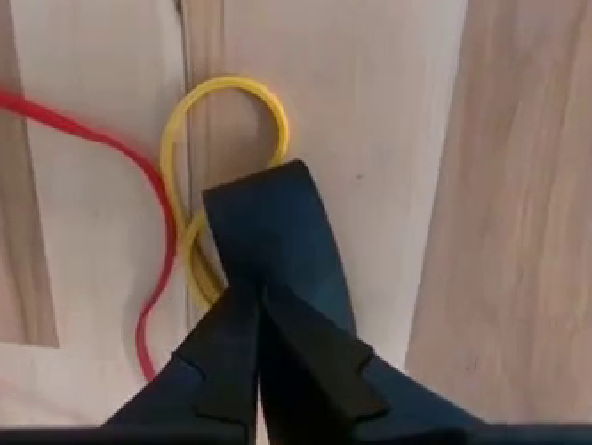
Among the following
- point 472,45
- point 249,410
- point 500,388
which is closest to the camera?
point 249,410

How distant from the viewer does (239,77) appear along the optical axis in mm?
111

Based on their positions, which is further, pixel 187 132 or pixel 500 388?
pixel 500 388

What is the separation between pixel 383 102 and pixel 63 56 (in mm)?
65

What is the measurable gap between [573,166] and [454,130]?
0.078 ft

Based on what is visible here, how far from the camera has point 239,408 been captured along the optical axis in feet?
0.198

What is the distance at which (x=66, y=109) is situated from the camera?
0.116m

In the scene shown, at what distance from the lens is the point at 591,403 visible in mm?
145

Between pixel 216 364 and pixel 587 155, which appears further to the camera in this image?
pixel 587 155

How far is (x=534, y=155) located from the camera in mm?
118

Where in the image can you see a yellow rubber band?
[232,107]

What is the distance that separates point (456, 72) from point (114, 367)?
107 millimetres

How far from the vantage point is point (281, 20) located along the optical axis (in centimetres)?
10.7

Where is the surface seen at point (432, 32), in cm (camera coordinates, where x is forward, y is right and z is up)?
(10.8, 2.4, 3.4)

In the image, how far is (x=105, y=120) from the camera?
11.7cm

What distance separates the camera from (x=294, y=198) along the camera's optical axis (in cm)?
11.4

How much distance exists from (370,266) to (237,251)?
3.3cm

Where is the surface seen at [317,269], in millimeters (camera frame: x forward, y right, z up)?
(117, 4, -9)
